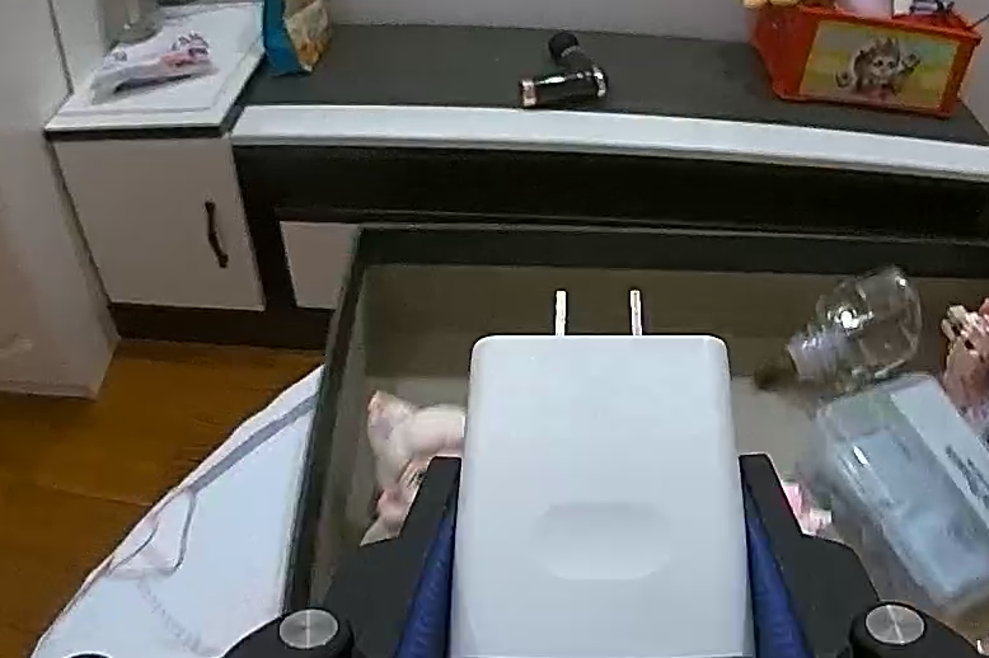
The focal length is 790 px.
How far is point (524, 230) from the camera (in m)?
0.296
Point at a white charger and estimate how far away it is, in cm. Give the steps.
Position in the image: (599, 516)
Edge pixels: (459, 491), (739, 486)
Size in the image = √((739 − 459)² + (491 − 486)²) = 280 px
Real size ≈ 3.9 cm
Depth = focal length × real size / size in the image = 790 × 3.9 / 280 = 11.0 cm
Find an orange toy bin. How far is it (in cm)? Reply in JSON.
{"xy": [910, 62], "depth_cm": 115.2}
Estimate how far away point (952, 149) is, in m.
1.140
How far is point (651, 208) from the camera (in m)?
1.123
